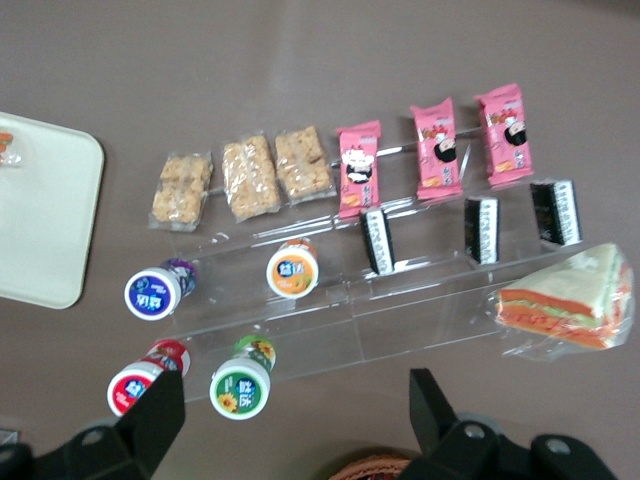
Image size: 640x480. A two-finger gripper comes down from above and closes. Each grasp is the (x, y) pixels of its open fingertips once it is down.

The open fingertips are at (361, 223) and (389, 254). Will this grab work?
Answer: No

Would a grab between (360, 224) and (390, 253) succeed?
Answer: No

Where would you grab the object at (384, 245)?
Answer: [[355, 243], [396, 234]]

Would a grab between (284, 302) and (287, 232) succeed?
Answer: Yes

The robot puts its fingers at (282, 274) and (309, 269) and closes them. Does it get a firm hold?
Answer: No

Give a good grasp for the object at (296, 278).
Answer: [[262, 257], [325, 278]]

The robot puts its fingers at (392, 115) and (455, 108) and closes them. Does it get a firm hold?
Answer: No

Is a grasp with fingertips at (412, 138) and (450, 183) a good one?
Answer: No

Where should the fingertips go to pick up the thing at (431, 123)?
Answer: [[399, 152], [461, 149]]

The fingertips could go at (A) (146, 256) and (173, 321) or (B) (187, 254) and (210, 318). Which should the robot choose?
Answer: A

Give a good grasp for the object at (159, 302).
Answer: [[143, 261], [180, 317]]

